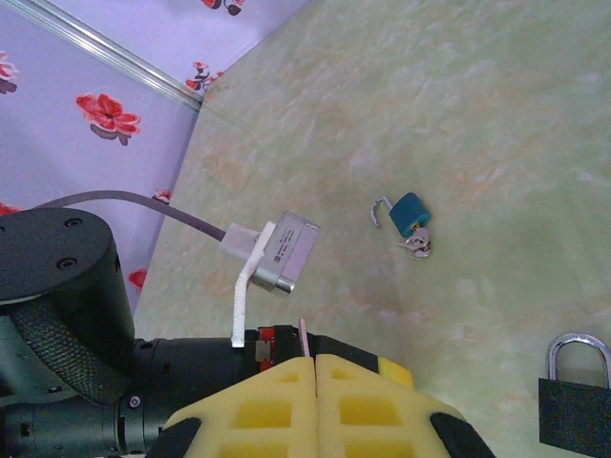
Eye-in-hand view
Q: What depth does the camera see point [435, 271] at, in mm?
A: roughly 245 mm
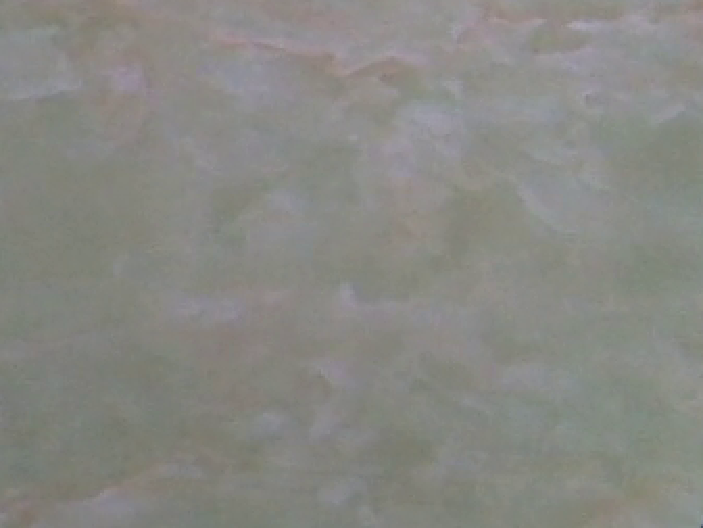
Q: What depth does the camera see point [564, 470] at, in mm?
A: roughly 204 mm
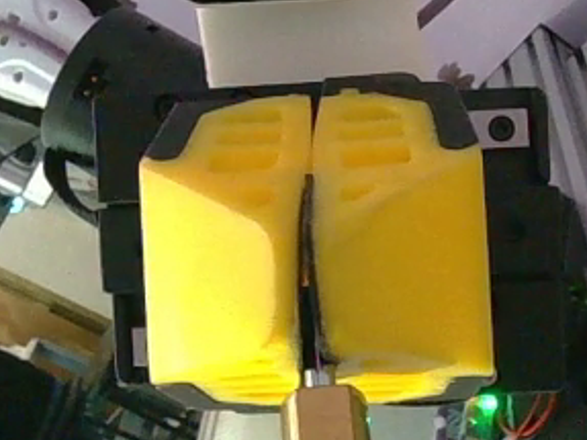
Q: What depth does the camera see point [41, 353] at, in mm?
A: roughly 3455 mm
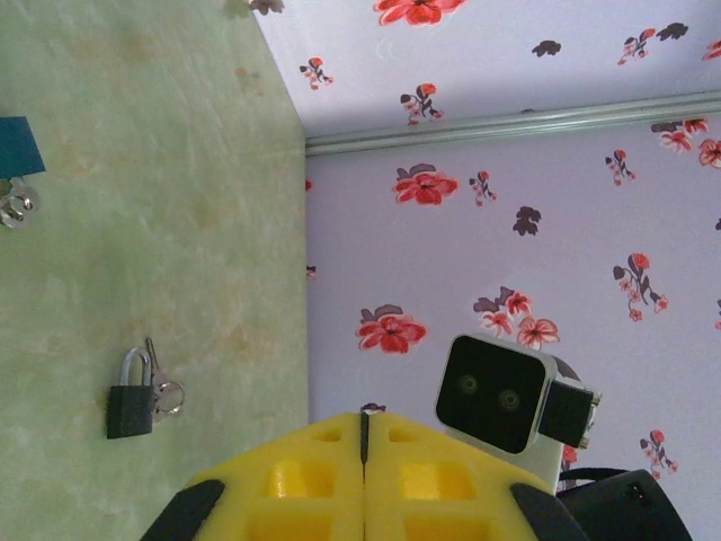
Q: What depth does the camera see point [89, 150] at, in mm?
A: roughly 247 mm
